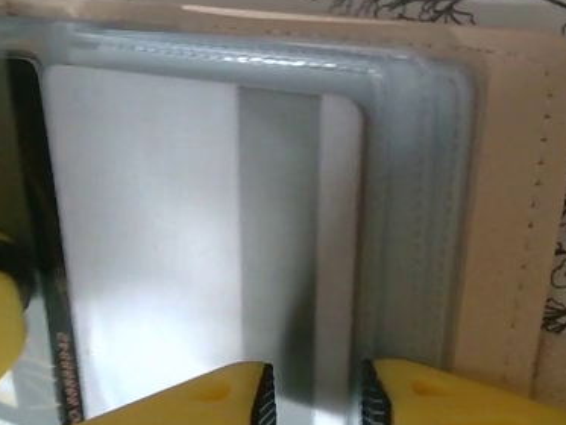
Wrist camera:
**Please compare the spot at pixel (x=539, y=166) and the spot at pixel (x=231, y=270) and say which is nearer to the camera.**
the spot at pixel (x=539, y=166)

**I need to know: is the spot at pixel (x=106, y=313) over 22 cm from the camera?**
no

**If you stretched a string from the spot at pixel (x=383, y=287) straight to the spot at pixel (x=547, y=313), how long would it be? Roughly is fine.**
2 cm

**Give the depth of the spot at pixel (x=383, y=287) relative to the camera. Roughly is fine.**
9 cm

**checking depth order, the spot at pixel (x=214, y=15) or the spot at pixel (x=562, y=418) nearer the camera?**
the spot at pixel (x=562, y=418)

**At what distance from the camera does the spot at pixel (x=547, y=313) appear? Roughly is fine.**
8 cm

